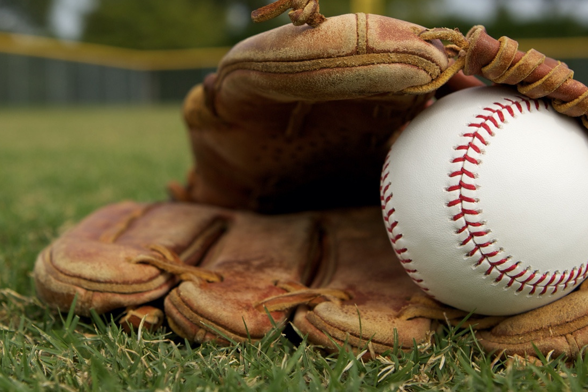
Which is at a greater distance from the camera, the white baseball near (496, 202) or the glove finger near (119, 250)?
The glove finger.
